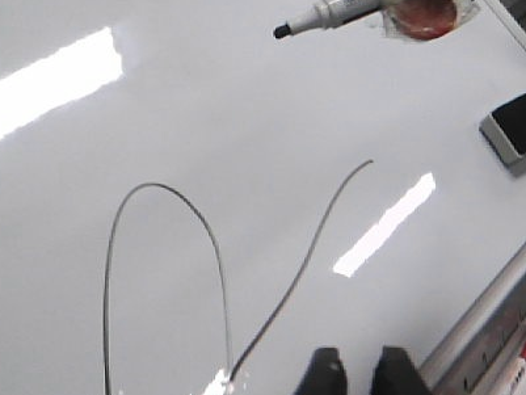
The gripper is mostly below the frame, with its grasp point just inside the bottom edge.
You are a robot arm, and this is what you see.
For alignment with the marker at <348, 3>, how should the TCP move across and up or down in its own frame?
left by 0.2 cm and up by 5.7 cm

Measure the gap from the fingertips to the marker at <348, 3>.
roughly 20.2 cm

